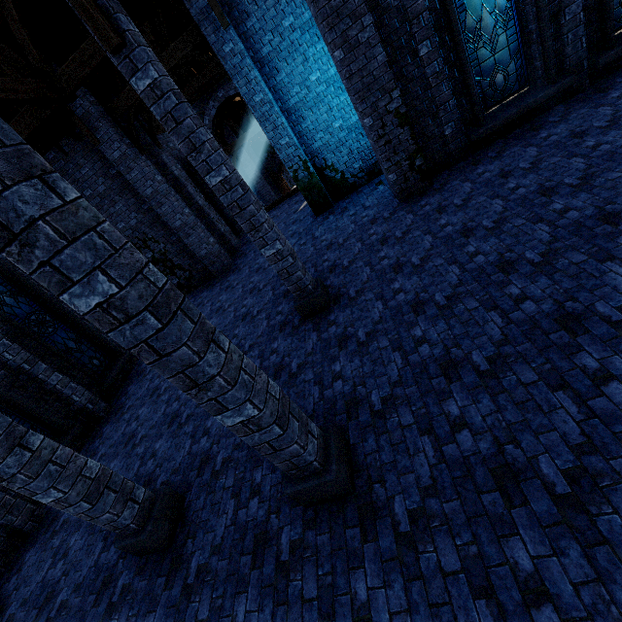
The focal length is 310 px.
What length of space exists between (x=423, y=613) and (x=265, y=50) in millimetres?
13111

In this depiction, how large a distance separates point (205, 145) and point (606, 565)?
6.81 meters

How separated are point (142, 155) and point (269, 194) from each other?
1558cm

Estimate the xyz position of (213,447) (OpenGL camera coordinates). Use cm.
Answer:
(-181, -253, -577)

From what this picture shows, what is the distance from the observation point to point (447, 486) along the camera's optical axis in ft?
10.7

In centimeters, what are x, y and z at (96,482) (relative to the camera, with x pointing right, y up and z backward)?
(-291, -233, -422)

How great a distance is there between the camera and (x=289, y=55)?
983 centimetres

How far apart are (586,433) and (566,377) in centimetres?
65

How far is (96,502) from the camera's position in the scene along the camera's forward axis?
4133mm

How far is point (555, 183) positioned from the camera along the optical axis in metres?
5.89

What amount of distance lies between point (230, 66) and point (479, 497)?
40.5 ft

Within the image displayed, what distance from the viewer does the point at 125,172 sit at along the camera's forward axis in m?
11.5

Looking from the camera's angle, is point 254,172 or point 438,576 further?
point 254,172

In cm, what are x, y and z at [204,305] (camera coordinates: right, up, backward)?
(-416, 21, -1216)

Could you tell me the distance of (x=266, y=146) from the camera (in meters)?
27.3

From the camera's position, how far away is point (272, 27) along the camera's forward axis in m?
9.45

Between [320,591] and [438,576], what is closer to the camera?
[438,576]

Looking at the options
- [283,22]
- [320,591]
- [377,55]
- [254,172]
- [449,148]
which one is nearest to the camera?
[320,591]

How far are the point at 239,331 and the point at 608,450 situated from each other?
7.59 meters

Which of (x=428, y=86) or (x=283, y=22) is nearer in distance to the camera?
(x=428, y=86)

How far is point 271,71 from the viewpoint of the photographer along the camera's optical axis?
10.0 m

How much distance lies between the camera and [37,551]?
6.43 m

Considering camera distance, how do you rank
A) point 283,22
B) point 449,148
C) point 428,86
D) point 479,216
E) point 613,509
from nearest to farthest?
1. point 613,509
2. point 479,216
3. point 428,86
4. point 449,148
5. point 283,22
